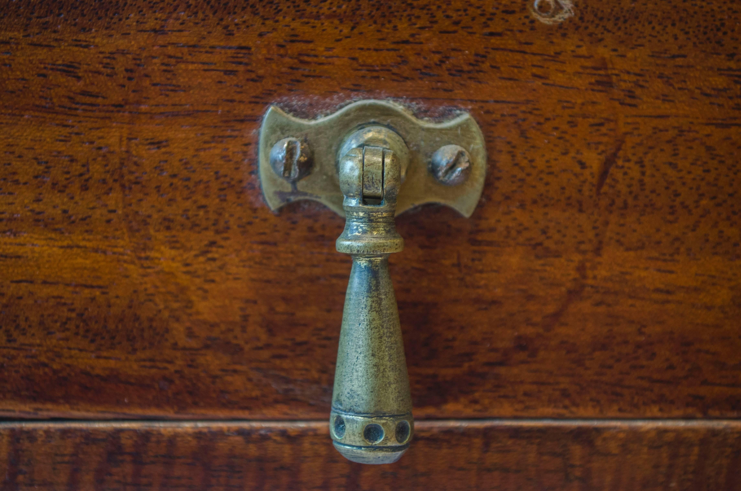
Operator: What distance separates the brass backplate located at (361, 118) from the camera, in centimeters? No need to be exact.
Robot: Close to 14 cm.
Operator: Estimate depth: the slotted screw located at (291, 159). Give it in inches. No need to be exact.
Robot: 5 in or so.
